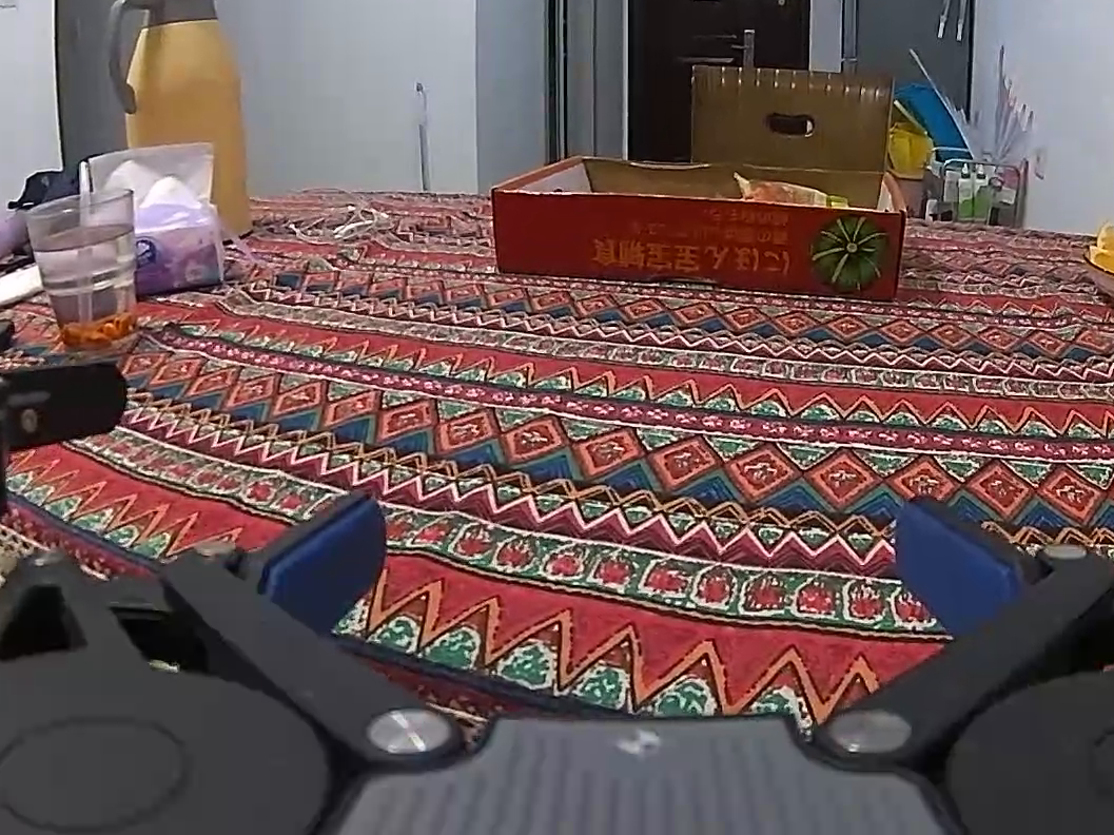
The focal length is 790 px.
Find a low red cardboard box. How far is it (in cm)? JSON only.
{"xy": [585, 215], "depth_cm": 61.1}
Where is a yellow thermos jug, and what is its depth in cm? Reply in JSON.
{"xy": [180, 91], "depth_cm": 68.8}
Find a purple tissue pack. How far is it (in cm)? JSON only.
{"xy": [180, 244], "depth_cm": 57.9}
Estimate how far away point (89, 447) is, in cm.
33.0
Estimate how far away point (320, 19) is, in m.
3.040
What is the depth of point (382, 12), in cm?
298.2
